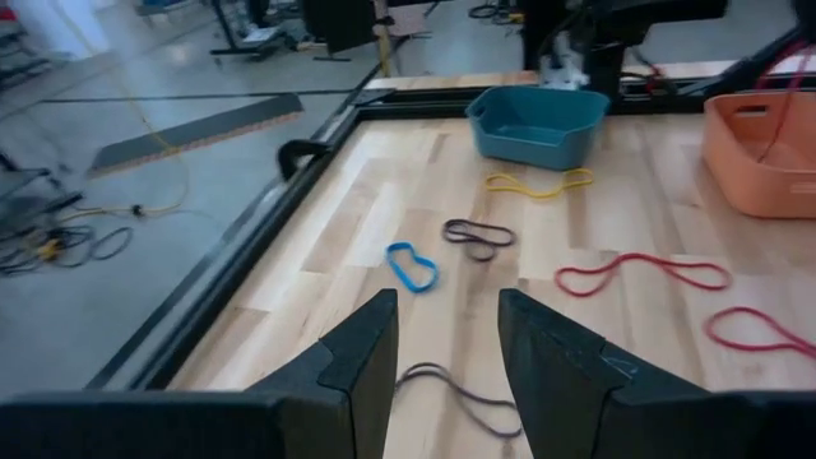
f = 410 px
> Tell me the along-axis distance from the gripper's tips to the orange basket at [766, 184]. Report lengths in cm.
25.7 cm
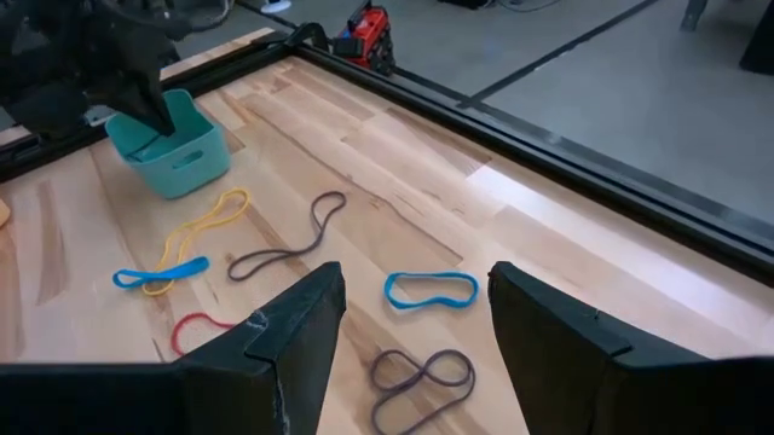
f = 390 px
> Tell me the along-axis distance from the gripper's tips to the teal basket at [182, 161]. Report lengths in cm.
31.2 cm
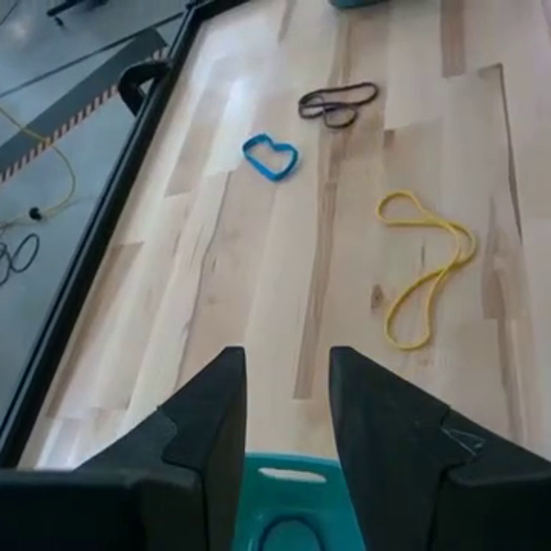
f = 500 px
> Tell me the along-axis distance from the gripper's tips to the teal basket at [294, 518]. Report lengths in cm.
10.6 cm
